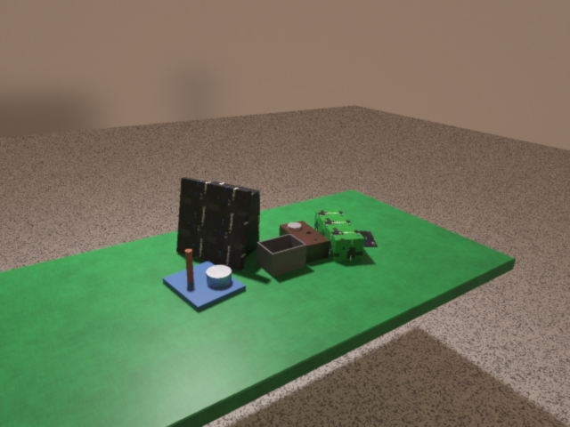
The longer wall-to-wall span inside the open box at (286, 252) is 7.7 cm.
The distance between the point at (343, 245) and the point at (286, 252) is 13.2 cm.
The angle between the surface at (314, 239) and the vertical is 88 deg.
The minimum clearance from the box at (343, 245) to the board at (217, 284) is 21.4 cm.
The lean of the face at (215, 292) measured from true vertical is 89 deg.
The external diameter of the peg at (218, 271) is 4.7 cm.
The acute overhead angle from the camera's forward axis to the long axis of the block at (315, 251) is 28 deg.
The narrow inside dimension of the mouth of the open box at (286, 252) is 5.5 cm.
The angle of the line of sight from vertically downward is 67 deg.
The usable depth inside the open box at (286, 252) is 4.9 cm.
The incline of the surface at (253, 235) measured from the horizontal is 90 deg.
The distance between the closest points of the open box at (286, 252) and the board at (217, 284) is 6.9 cm.
